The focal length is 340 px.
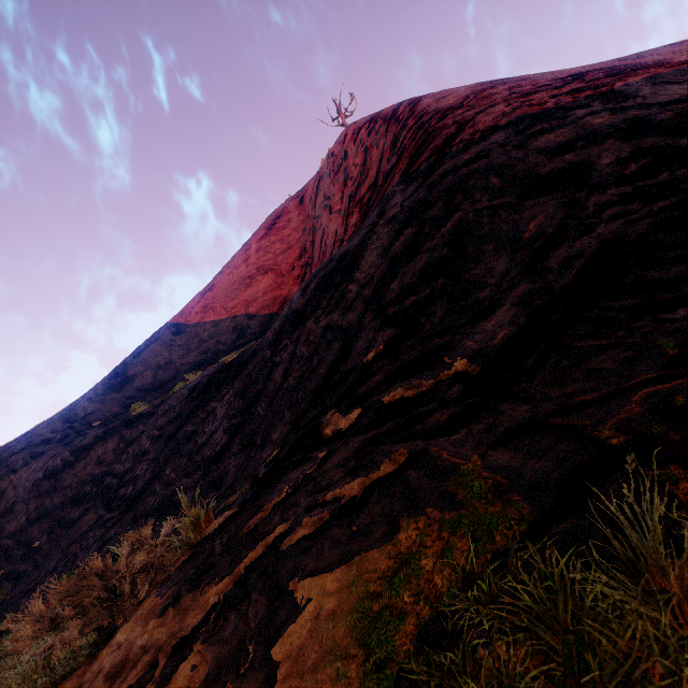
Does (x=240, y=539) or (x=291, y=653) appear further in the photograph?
(x=240, y=539)

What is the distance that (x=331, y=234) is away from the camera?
10312 mm

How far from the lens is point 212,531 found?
3248 millimetres

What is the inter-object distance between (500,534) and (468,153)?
4.88m

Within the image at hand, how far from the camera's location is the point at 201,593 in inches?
85.8

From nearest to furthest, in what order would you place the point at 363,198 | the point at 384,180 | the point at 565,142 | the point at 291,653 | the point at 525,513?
1. the point at 525,513
2. the point at 291,653
3. the point at 565,142
4. the point at 384,180
5. the point at 363,198

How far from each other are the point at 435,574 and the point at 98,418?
591 inches

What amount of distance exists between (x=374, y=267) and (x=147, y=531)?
418 cm

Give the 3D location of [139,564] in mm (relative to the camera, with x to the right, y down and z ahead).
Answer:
(-1713, 1848, 2877)

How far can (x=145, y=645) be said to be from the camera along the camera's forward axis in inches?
79.4

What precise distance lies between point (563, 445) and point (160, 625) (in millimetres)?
2544

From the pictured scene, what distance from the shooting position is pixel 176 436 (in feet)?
27.6

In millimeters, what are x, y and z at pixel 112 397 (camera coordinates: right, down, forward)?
(-9260, 2127, 13750)

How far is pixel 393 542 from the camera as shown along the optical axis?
1.50m

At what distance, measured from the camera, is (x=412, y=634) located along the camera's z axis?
1.10 metres

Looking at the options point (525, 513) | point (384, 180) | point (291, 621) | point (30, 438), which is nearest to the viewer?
point (525, 513)

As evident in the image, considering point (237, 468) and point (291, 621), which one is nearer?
point (291, 621)

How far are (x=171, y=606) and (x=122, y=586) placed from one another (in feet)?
3.43

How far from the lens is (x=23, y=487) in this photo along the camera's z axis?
10.9 m

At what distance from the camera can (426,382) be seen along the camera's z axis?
261 cm

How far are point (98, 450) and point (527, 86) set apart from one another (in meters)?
13.9

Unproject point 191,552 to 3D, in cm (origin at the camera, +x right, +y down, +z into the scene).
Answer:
(-140, 192, 318)
